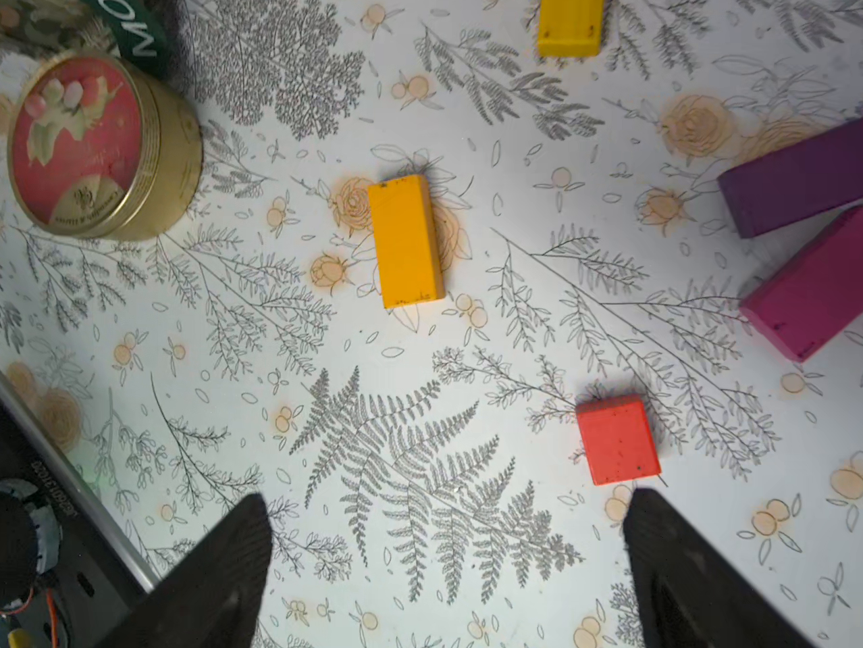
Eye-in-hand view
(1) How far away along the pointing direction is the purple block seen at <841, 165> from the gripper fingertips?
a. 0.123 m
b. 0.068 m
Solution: a
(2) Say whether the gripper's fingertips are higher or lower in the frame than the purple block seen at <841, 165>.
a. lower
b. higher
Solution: a
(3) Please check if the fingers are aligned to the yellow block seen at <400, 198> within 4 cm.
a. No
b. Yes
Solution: b
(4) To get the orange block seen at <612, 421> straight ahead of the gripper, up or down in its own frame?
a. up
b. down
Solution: b
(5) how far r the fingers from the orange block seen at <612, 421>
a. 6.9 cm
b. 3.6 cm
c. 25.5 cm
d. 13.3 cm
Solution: d
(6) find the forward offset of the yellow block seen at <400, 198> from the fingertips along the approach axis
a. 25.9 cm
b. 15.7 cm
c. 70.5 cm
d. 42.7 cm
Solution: b
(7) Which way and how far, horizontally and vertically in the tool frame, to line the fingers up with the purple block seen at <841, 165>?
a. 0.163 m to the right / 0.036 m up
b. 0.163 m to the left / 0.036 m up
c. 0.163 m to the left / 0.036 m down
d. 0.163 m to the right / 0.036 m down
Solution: a
